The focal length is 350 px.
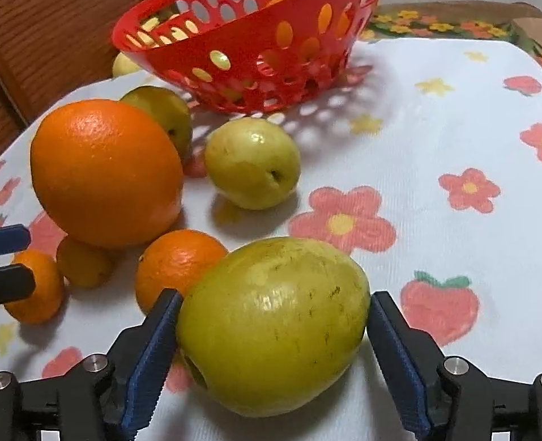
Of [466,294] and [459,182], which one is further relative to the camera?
[459,182]

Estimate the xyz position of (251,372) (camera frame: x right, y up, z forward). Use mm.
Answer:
(-5, -40, 86)

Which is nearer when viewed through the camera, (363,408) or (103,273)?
(363,408)

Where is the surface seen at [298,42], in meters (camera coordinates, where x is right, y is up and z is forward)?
(0.016, 0.107, 0.191)

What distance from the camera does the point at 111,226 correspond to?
6.18 inches

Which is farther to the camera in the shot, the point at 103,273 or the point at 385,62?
the point at 385,62

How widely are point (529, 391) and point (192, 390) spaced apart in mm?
126

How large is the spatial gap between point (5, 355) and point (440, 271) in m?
0.259

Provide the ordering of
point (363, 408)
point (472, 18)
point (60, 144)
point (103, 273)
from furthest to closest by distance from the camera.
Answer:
1. point (472, 18)
2. point (103, 273)
3. point (60, 144)
4. point (363, 408)

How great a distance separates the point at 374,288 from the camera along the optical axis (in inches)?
5.76

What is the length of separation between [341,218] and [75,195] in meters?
0.131

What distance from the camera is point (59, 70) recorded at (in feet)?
2.705

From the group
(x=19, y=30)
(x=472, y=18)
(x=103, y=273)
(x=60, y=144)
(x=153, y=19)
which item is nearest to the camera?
(x=60, y=144)

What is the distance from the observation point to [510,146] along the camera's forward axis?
17.8 cm

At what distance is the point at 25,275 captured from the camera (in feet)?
0.476

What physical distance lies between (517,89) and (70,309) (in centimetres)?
35.5

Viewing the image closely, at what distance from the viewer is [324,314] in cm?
9.4

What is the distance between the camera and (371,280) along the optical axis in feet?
0.491

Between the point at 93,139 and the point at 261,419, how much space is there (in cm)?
13.8

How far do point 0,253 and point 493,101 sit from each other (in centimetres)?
36.8

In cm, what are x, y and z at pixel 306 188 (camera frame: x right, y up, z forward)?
(2.0, 1.8, 20.0)

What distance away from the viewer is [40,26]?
725mm

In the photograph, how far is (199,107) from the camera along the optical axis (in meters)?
0.308
